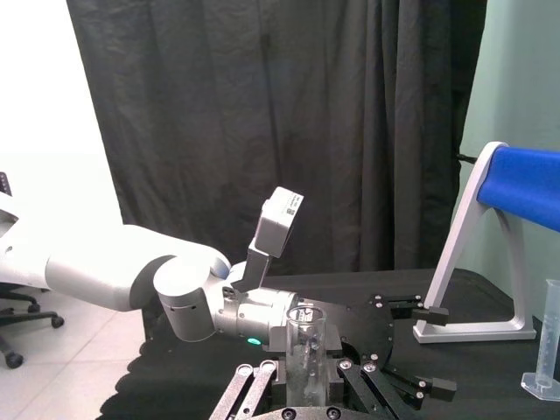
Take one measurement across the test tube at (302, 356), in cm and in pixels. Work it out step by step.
Actual size ≈ 1.6 cm
Edge pixels: (286, 356), (325, 356)
Apparent size = 325 - 286 = 39 px
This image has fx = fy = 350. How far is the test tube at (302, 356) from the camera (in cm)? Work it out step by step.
Distance from the camera = focal length · actual size / apparent size = 350 · 1.6 / 39 = 14.4 cm
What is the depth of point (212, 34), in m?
1.09
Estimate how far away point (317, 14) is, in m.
1.03
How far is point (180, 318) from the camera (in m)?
0.36
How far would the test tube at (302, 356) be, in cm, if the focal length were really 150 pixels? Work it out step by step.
Distance from the camera = focal length · actual size / apparent size = 150 · 1.6 / 39 = 6.2 cm
